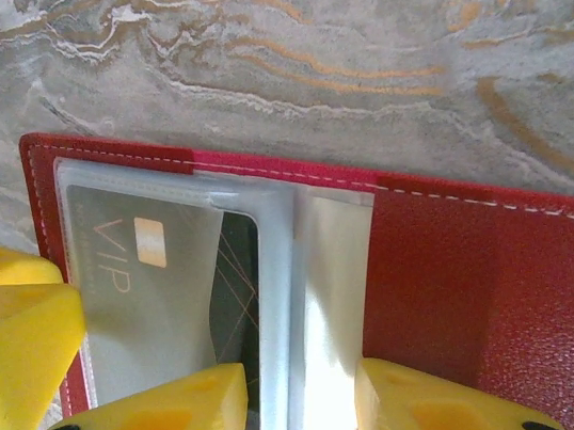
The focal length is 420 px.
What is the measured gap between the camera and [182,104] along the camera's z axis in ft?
0.313

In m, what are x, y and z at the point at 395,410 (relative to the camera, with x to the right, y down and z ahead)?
(0.018, 0.032, 0.067)

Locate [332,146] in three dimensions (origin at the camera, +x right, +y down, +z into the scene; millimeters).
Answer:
(9, -14, 83)

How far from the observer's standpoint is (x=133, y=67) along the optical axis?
0.099m

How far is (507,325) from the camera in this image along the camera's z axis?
7.4 centimetres

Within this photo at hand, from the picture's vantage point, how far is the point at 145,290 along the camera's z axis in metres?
0.102

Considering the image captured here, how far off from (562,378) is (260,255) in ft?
0.197

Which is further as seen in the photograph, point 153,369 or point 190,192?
point 153,369

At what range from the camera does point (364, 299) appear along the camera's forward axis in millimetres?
86

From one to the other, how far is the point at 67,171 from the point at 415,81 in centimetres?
8.5

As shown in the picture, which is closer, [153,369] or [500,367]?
[500,367]

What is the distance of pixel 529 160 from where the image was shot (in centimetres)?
6.9

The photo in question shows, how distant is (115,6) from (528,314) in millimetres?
107

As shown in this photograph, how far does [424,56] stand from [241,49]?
36 mm

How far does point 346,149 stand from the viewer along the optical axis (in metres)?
0.082

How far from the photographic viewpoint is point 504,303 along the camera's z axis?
0.073m

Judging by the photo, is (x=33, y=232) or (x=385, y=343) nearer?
(x=385, y=343)
